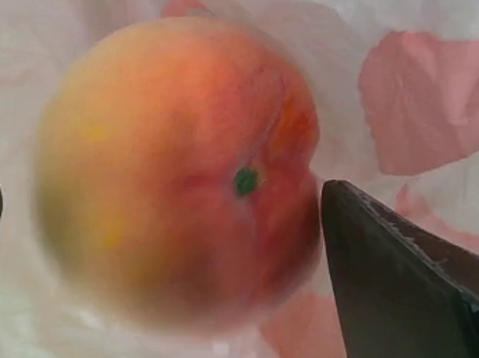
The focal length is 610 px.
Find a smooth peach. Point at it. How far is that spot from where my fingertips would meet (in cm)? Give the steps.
Where the fingertips would meet: at (158, 192), depth ≈ 14.8 cm
Smooth peach: at (179, 122), depth ≈ 13.6 cm
Ahead = object depth − fingertip depth = 13.6 − 14.8 = -1.2 cm
Right of the fingertips ≈ 0.5 cm
Down from the fingertips ≈ -1.8 cm
Straight-line distance = √(ahead² + right² + down²) = √((-1.2)² + 0.5² + (-1.8)²) = 2.2 cm
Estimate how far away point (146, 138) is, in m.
0.135
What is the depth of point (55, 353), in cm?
26.3
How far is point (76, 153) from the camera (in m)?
0.138
